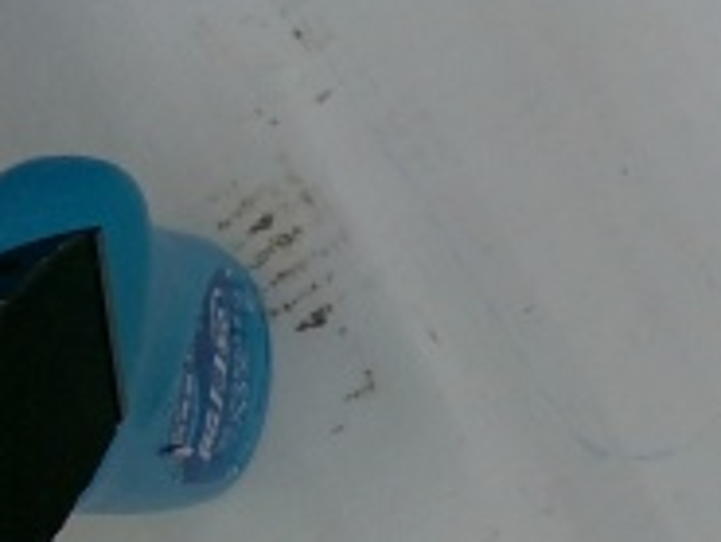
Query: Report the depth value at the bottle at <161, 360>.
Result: About 0.211 m.
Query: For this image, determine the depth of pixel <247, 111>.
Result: About 0.361 m.
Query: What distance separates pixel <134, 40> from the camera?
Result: About 0.372 m.
